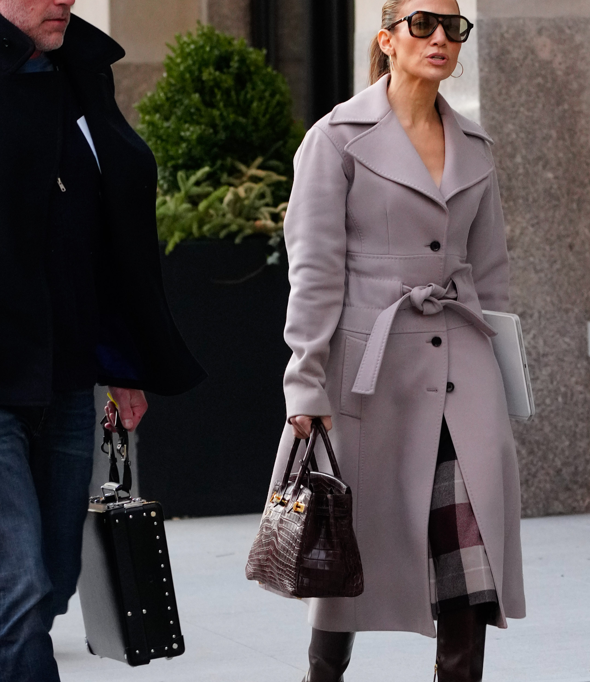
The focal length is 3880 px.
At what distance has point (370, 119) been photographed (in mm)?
9717

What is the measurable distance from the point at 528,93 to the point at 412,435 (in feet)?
26.4

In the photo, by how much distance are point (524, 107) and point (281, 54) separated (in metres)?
7.77

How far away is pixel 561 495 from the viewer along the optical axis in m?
17.9

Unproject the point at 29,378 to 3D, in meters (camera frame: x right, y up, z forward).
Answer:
(-0.57, -0.08, 8.41)

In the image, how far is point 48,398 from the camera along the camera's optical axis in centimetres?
844

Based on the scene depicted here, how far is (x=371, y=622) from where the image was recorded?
9.56 meters

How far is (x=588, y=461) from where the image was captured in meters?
17.9

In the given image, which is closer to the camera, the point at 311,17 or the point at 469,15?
the point at 469,15

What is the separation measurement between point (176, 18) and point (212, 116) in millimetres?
7223

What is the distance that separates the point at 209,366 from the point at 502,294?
27.3 ft

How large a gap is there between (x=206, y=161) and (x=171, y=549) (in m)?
2.40

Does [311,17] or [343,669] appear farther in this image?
[311,17]

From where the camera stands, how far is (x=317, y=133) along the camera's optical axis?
31.9ft

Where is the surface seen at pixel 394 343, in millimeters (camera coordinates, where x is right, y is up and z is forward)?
(245, -7, 9563)

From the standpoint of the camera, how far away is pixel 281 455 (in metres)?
9.66

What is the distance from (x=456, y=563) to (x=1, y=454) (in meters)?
1.47

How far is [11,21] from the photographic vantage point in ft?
27.9

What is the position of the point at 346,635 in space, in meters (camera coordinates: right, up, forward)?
(0.13, -0.75, 9.88)

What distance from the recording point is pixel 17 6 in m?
8.45

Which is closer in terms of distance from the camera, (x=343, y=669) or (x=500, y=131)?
(x=343, y=669)

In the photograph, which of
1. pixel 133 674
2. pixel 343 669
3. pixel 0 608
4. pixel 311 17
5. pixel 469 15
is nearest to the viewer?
pixel 0 608

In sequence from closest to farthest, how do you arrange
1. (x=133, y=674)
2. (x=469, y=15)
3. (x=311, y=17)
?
(x=133, y=674) < (x=469, y=15) < (x=311, y=17)
